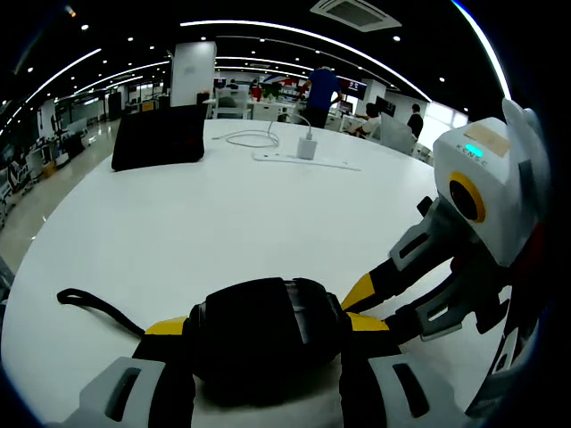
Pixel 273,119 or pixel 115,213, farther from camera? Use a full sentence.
Comparing pixel 115,213 and pixel 273,119, the more distant object is pixel 273,119.
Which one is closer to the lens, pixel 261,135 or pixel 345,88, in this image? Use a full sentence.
Of the two, pixel 261,135 and pixel 345,88, the one nearest the camera is pixel 261,135.
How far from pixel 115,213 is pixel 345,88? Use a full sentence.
The 3D distance between pixel 345,88 and pixel 115,213 comes to 404.2 cm.
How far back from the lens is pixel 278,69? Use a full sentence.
The z-distance from the camera to pixel 278,69 is 465.9 cm.
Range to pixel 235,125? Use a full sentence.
The depth of pixel 235,125 is 70.3 cm.
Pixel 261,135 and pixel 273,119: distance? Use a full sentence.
The distance separating pixel 261,135 and pixel 273,119 is roughly 264.4 cm.
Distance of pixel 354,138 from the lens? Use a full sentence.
The distance from the camera to pixel 354,138 is 92.7 cm.
